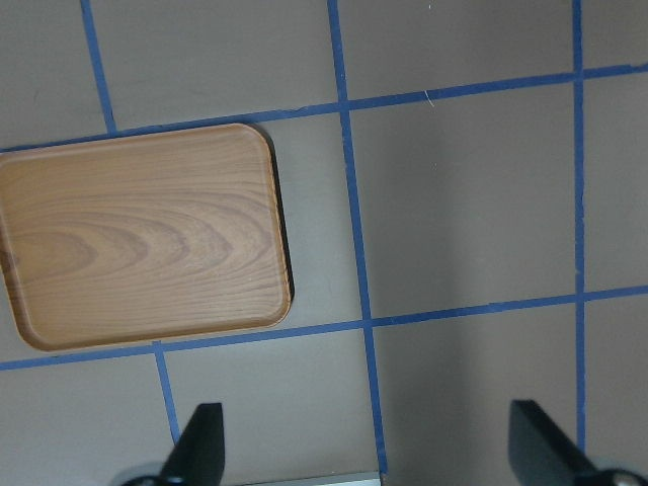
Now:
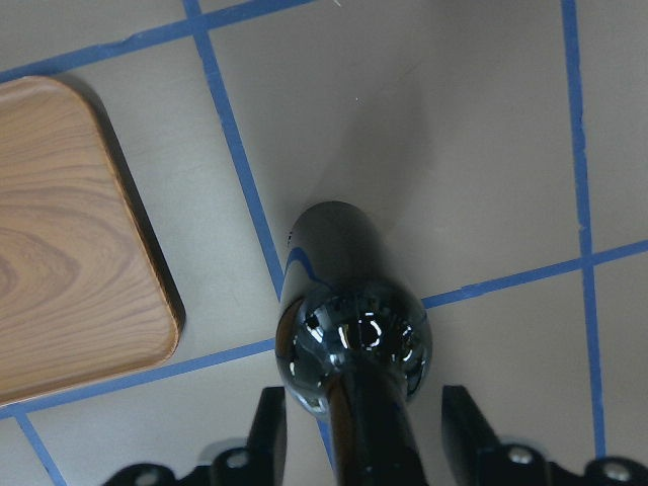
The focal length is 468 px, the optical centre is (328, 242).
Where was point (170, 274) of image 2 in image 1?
[290, 264]
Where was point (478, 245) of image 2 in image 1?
[504, 274]
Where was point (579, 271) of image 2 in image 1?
[574, 304]
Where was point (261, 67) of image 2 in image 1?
[378, 137]
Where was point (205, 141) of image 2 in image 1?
[333, 178]
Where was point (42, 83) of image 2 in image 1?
[240, 128]
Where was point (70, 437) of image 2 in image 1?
[190, 376]
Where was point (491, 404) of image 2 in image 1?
[501, 398]
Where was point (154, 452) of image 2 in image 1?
[247, 397]
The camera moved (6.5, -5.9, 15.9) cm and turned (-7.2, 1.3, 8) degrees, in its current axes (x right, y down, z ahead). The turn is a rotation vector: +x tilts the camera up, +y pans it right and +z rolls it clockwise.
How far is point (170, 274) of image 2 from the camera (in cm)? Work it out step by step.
Match in image 1: (290, 264)
Lens distortion: small
Corrected for the turn = (290, 264) rotated by (7.2, -1.3, -8) degrees = (279, 211)
Shift in x = 279 - 170 = 109 px
Pixels from centre = 279 - 328 = -49 px
Depth = (focal length × move right - pixels from centre × move ahead) / shift = (468 × 6.5 - (-49) × 15.9) / 109 = (3042 - (-779.1)) / 109 = 3821.1 / 109 = 35.1 cm
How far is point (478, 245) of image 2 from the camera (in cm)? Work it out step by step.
Match in image 1: (504, 274)
Lens distortion: small
Corrected for the turn = (504, 274) rotated by (7.2, -1.3, -8) degrees = (491, 191)
Shift in y = 191 - 245 = -54 px
Pixels from centre = 191 - 242 = -51 px
Depth = (focal length × move down - pixels from centre × move ahead) / shift = (468 × (-5.9) - (-51) × 15.9) / (-54) = (-2761.2 - (-810.9)) / (-54) = -1950.3 / (-54) = 36.1 cm
